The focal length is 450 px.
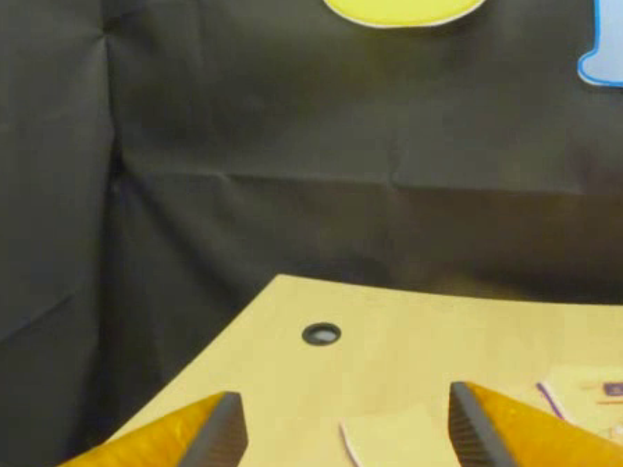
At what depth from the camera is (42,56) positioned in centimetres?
74.7

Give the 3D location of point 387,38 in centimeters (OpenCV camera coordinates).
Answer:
(12.0, -35.5, 64.3)

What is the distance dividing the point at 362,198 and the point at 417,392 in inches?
14.47

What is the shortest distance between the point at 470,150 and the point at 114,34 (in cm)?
83.3

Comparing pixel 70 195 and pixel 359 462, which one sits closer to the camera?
pixel 359 462

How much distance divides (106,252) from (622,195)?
1057mm

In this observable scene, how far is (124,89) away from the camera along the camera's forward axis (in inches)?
35.01

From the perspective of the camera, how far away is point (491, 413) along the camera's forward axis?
12.1cm

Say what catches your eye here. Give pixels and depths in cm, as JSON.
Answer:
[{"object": "collar", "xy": [612, 384], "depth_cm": 42.6}, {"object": "table", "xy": [288, 377], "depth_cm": 55.6}]

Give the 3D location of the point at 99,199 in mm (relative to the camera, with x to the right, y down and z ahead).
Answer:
(-485, -78, 931)

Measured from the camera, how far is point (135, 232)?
3.296ft

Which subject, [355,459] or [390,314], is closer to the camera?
[355,459]

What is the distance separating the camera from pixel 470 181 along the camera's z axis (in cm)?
64.1

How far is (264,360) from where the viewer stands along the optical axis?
0.591 meters

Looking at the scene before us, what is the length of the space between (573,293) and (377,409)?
1.263ft

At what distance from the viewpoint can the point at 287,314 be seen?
2.270 ft

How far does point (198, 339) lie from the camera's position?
101.8 cm

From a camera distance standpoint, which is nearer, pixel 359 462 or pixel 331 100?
pixel 359 462
